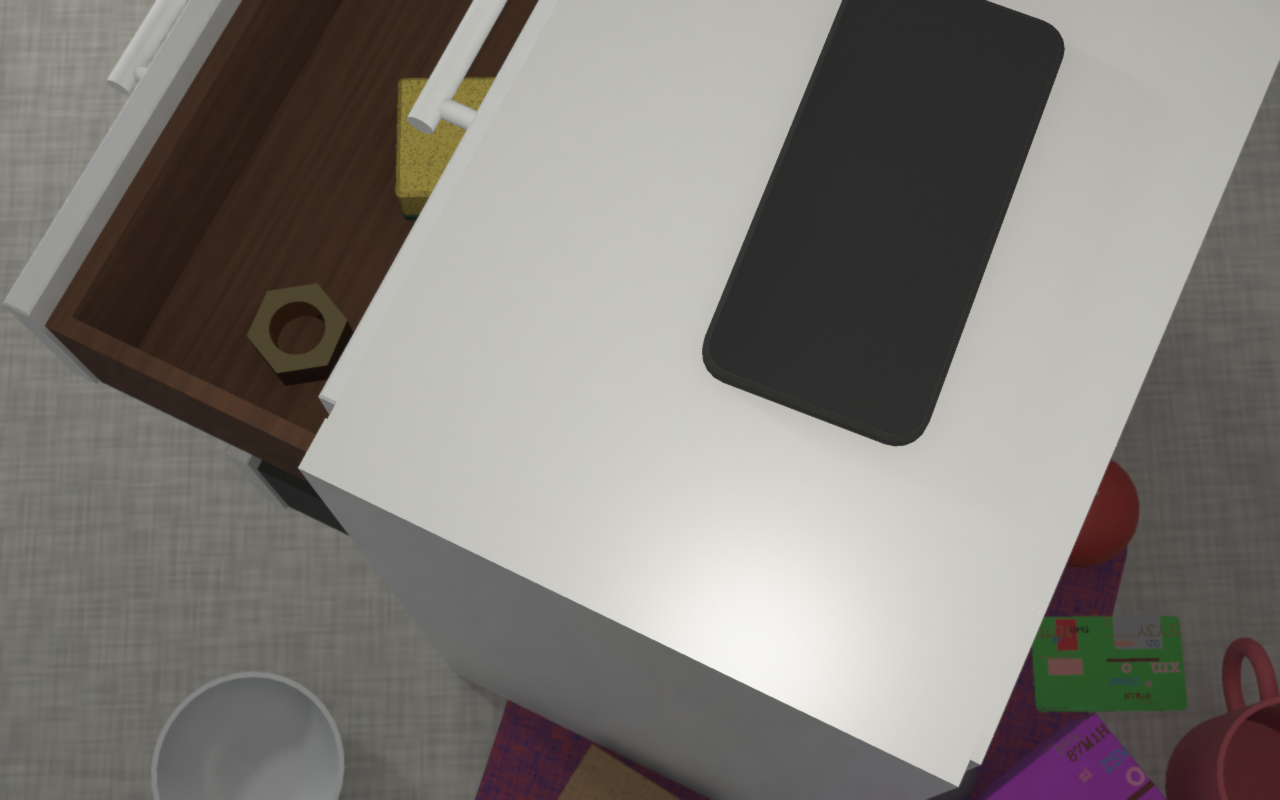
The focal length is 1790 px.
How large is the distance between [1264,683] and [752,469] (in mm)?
503

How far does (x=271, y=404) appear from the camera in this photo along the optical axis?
0.797 m

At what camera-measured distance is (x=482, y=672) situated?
3.038 ft

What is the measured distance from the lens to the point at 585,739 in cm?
100.9

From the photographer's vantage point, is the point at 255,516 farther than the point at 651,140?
Yes

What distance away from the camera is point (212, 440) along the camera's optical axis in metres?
1.058

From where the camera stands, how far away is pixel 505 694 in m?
0.989

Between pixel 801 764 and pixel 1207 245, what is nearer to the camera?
pixel 801 764

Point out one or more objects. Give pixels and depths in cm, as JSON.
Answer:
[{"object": "phone", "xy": [884, 212], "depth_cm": 56.5}, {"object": "nut", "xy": [292, 308], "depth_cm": 79.6}]

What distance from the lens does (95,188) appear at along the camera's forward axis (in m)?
0.723

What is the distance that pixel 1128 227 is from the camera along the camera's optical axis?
0.573 m

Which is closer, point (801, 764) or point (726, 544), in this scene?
point (726, 544)

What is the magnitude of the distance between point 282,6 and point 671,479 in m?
0.353

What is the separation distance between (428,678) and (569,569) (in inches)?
19.69

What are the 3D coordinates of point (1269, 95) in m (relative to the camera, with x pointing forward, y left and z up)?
(1.121, -0.395, 0.191)

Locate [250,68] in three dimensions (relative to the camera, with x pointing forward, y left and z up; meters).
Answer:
(0.786, 0.171, 0.146)

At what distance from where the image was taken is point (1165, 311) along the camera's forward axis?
1.853ft

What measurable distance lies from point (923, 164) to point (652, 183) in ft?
0.285
